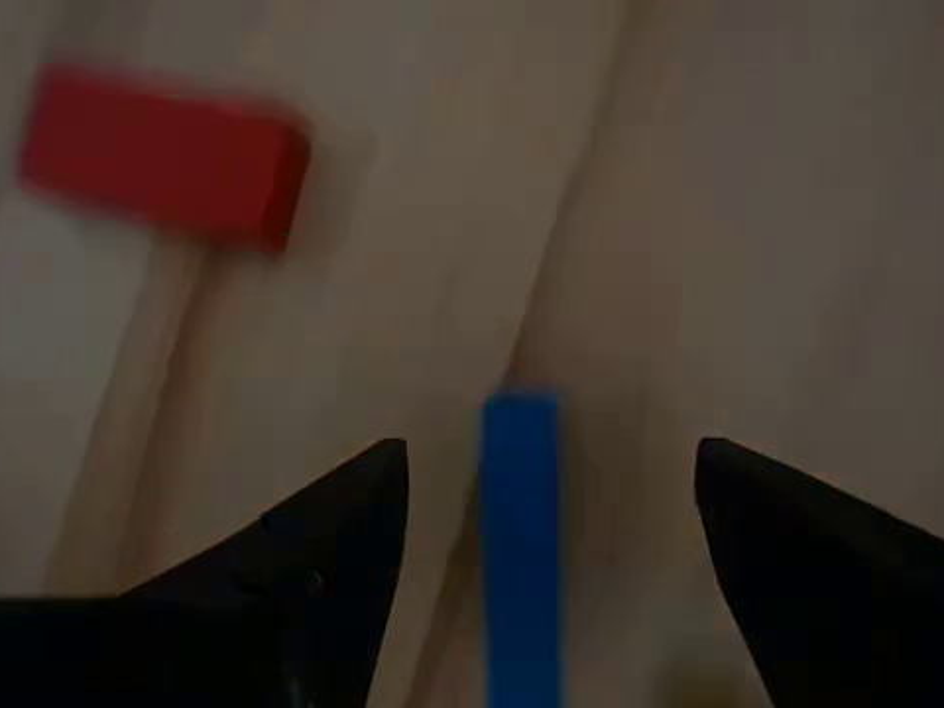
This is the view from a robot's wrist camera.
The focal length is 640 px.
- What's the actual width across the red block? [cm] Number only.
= 3
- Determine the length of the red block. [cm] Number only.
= 6
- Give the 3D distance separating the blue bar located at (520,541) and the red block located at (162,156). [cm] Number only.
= 12
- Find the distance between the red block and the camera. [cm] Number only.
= 14
